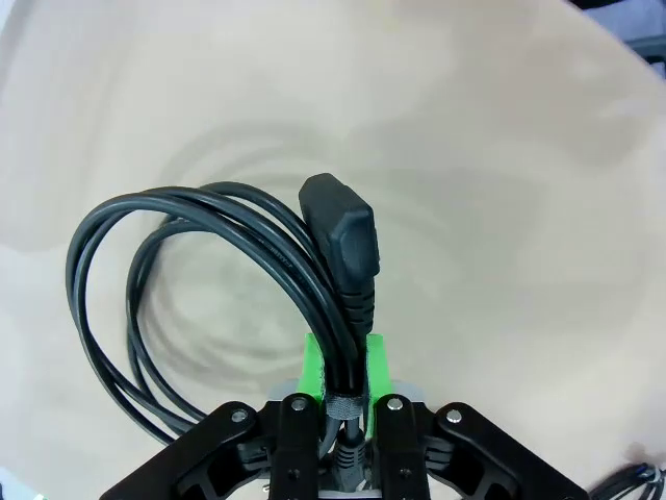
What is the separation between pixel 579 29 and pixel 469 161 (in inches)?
4.68

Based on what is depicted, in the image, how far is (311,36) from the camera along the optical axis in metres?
0.176

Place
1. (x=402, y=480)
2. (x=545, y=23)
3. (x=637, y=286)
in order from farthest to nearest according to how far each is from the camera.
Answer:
(x=637, y=286) > (x=545, y=23) > (x=402, y=480)

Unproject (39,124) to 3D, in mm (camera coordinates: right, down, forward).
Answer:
(-199, -90, 188)

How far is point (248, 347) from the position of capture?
218 mm

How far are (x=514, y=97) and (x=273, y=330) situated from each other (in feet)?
0.625

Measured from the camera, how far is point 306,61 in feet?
0.587

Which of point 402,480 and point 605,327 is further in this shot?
point 605,327

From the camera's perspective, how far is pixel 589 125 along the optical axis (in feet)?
0.585

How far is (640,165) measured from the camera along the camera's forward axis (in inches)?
7.13

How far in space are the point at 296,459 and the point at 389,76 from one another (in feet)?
0.581

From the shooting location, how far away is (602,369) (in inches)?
8.49

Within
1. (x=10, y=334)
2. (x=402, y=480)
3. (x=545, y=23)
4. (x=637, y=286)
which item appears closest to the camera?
(x=402, y=480)

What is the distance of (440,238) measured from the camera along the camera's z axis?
0.198 meters

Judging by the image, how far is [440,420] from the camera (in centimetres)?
9.3

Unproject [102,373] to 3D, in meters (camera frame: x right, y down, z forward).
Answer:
(-0.123, 0.061, 0.169)

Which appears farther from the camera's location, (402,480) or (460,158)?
(460,158)

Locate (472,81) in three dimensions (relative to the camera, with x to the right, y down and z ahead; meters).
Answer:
(0.074, -0.094, 0.178)

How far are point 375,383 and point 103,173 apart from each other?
19.6cm

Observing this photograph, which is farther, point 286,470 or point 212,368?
point 212,368

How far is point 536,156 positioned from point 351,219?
0.462 ft

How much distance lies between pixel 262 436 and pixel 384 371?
43 mm

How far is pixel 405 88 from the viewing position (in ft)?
0.592
